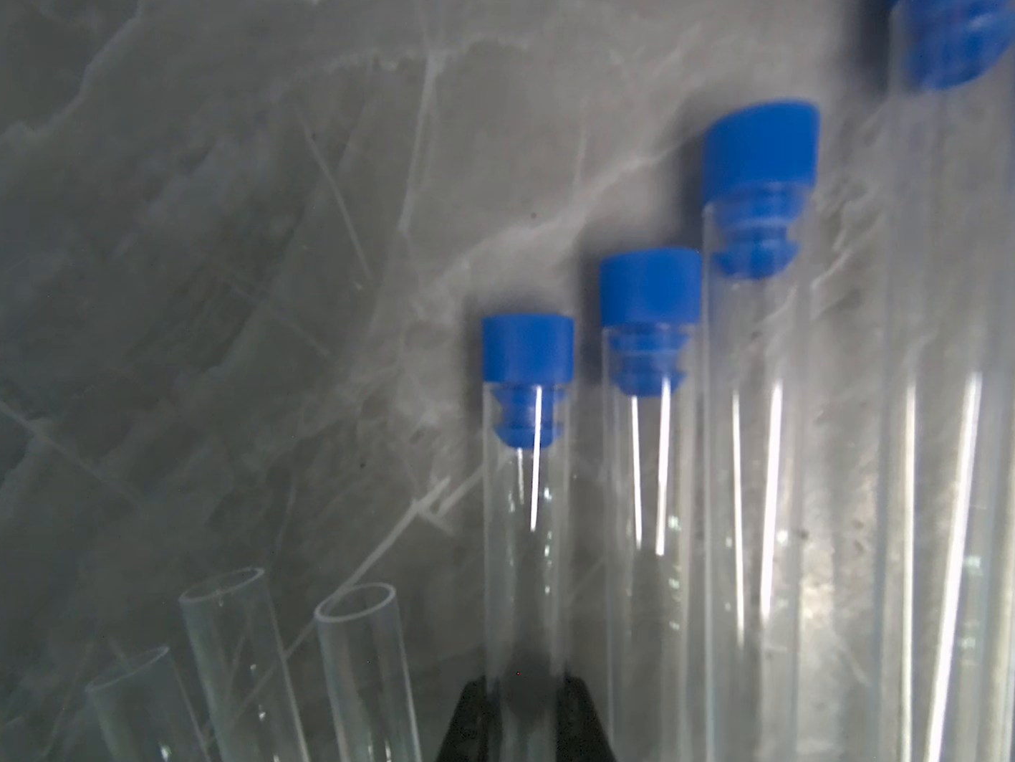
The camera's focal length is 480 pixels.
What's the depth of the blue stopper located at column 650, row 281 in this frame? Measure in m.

0.075 m

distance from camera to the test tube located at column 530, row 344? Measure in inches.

3.1 in

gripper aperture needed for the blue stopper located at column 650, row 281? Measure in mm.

15 mm

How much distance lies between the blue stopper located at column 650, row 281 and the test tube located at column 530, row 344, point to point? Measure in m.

0.021 m

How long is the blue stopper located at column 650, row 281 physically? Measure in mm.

23 mm

